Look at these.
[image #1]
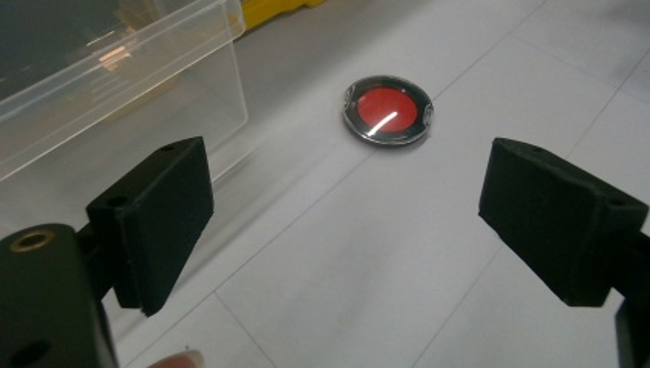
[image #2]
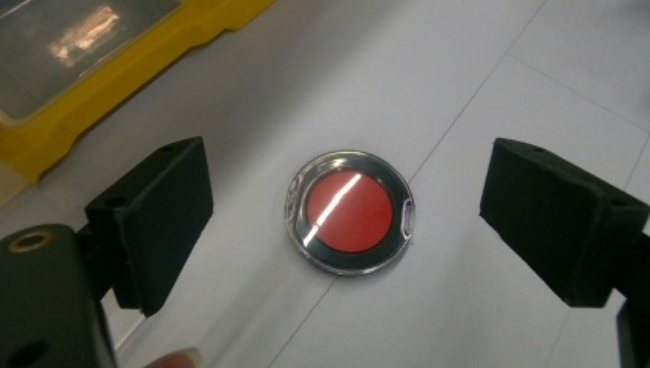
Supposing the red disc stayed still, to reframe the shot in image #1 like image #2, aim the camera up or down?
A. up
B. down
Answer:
A. up
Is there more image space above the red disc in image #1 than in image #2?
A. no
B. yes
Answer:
A. no
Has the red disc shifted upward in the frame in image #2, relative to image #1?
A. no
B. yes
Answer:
A. no
